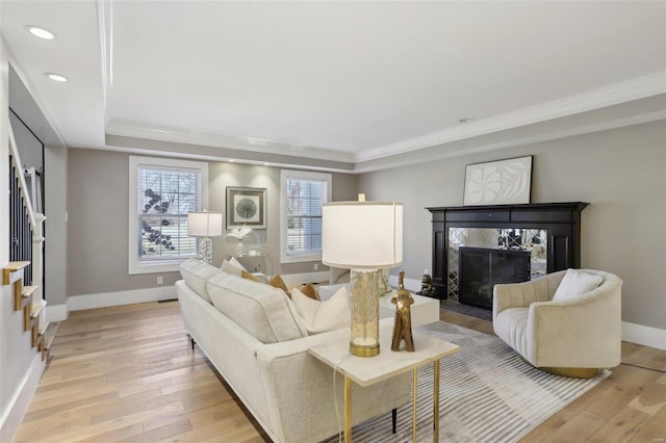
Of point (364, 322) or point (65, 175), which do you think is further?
point (65, 175)

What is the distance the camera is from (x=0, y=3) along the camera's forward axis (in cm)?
158

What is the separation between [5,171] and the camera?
79.8 inches

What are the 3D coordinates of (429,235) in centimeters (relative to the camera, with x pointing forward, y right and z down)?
(566, 157, 23)

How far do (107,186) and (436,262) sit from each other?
4.88 m

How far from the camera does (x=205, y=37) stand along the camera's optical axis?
7.80 feet

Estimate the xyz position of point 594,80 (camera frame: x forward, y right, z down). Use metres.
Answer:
(3.06, 2.31, -1.24)

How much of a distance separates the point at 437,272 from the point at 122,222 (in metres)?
4.68

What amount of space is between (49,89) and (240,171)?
331cm

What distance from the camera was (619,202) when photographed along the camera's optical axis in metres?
3.59

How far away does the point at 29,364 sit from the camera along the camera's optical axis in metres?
2.45

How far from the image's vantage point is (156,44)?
244cm

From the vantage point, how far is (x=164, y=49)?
252cm

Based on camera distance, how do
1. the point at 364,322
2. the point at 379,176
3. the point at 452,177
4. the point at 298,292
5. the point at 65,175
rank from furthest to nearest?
the point at 379,176 → the point at 452,177 → the point at 65,175 → the point at 298,292 → the point at 364,322

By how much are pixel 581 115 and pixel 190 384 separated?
4316mm

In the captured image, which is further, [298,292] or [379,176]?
[379,176]

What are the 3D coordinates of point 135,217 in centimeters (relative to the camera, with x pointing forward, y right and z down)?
(498, -283, -5)

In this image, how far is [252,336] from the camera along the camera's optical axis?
1.81 metres

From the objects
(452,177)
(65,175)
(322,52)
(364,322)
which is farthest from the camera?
(452,177)

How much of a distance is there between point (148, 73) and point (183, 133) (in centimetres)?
200

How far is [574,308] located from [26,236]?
4.50 metres

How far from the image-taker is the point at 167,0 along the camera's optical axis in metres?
1.97

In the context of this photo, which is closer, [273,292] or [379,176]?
[273,292]
